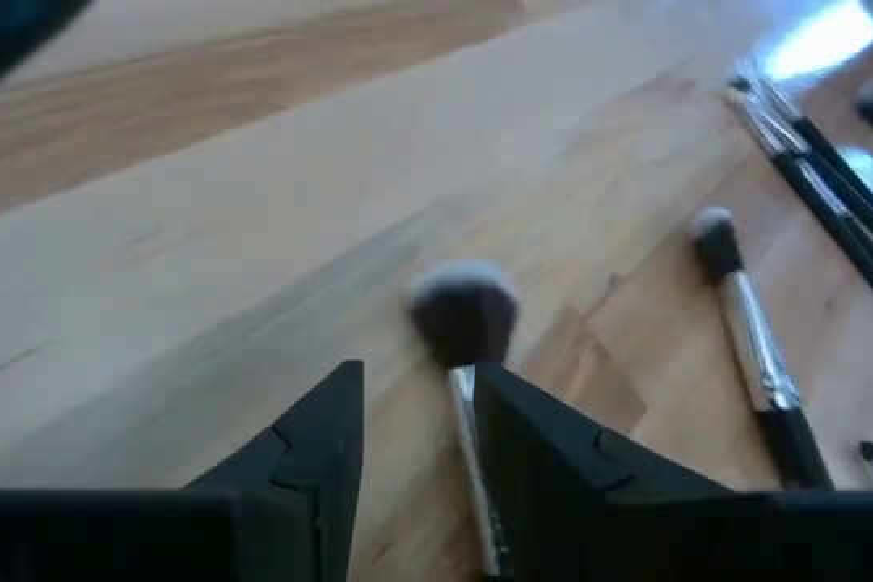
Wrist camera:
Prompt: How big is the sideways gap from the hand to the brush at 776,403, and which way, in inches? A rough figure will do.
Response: Right by 5in.

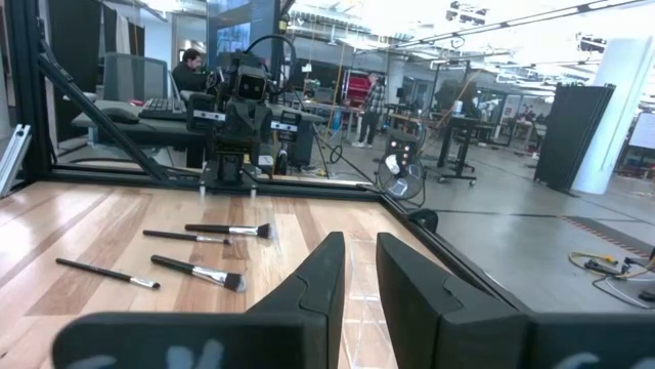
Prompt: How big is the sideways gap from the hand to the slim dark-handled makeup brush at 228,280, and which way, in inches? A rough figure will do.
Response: Left by 5in.

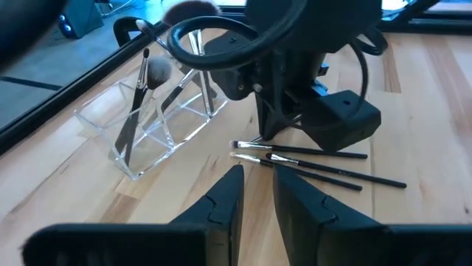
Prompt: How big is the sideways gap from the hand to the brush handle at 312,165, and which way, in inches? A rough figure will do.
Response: Right by 3in.

